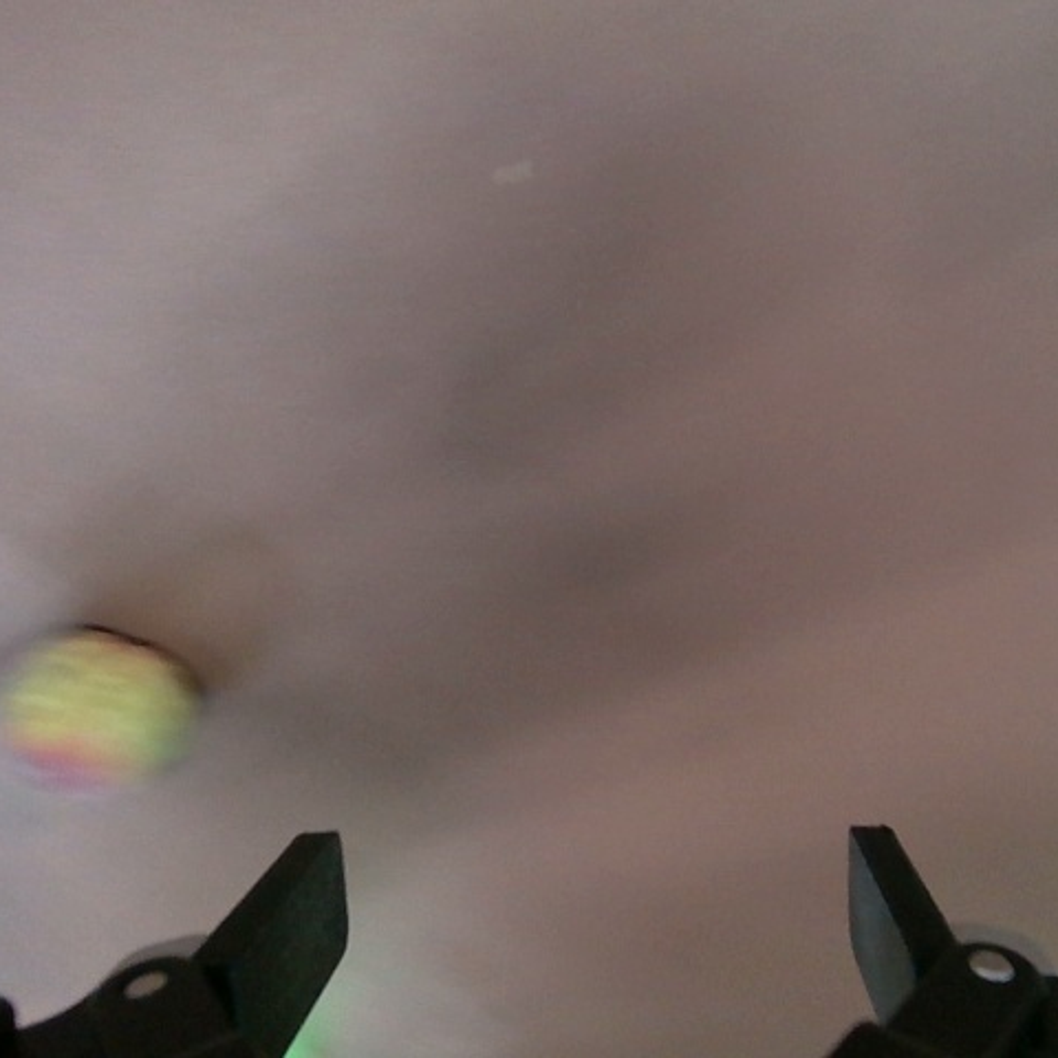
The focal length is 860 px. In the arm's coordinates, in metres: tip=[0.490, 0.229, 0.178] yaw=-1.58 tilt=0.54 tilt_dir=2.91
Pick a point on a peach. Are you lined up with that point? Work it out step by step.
Peach: at (93, 706)
Where the gripper would land: (682, 394)
Gap right in the picture ≈ -0.276 m
Gap up in the picture ≈ -0.161 m
Picture right, in the arm's axes = (cos(yaw), sin(yaw)) = (cos(-1.58), sin(-1.58)) = (-0.009, -1.000)
Picture up, in the arm's axes = (-sin(yaw), cos(yaw)) = (1.000, -0.009)
Move = gap right × picture right + gap up × picture up = -0.276 × (-0.009, -1.000) + (-0.161) × (1.000, -0.009) = (-0.159, 0.277) m
Target = tip + move = (0.490, 0.229) + (-0.159, 0.277) = (0.331, 0.506) m
Distance to move = √((-0.159)² + 0.277²) = 0.319 m
Lined up (within 0.02 m)? 0.319 ≥ 0.02, so no
